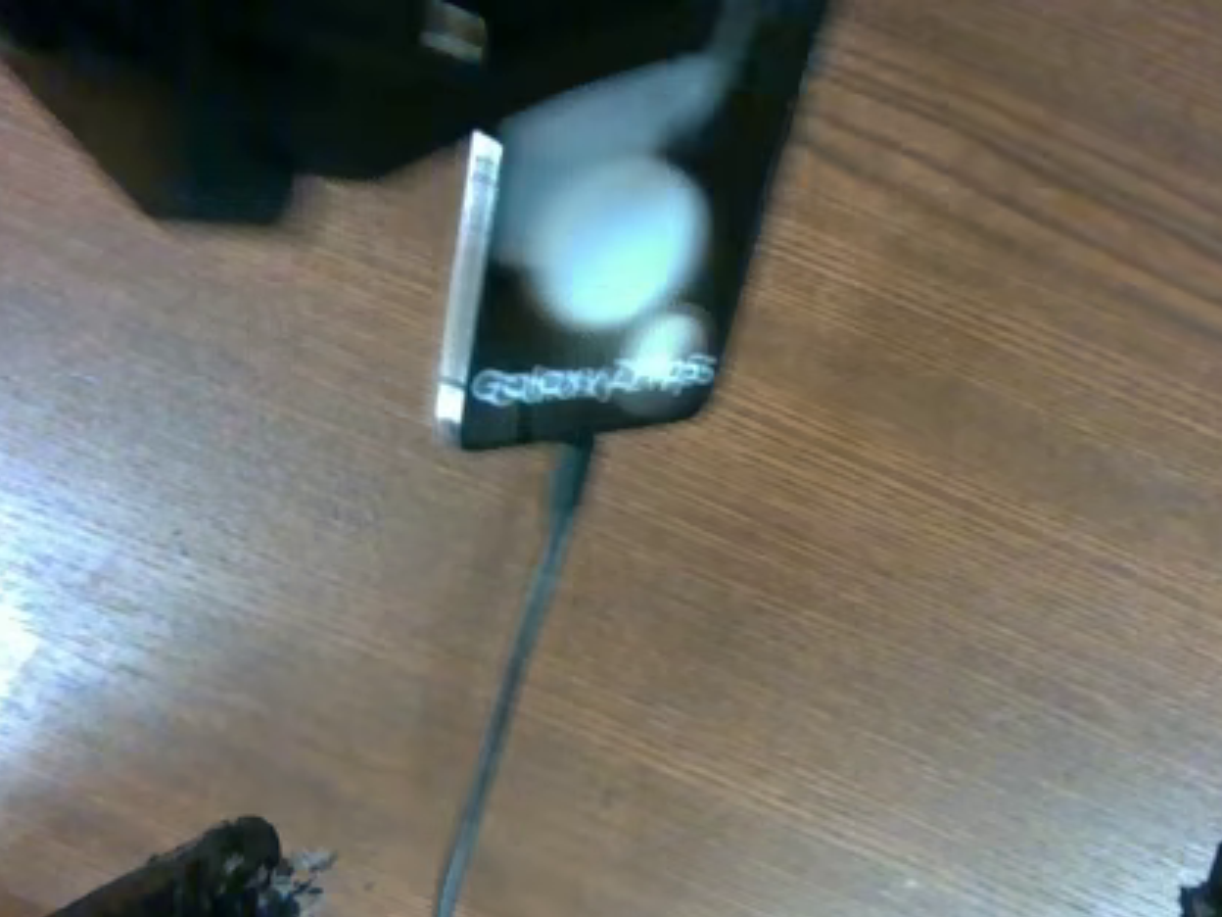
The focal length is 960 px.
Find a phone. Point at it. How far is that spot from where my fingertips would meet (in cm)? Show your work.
Where the fingertips would meet: at (750, 876), depth ≈ 9.5 cm
Phone: at (615, 201), depth ≈ 18.5 cm
Ahead = object depth − fingertip depth = 18.5 − 9.5 = 9.0 cm
Right of the fingertips ≈ -2.6 cm
Down from the fingertips ≈ -9.8 cm
Distance = √(ahead² + right² + down²) = √(9.0² + (-2.6)² + (-9.8)²) = 13.6 cm
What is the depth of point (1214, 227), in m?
0.261
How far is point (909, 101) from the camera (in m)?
0.261
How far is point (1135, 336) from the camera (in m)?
0.264
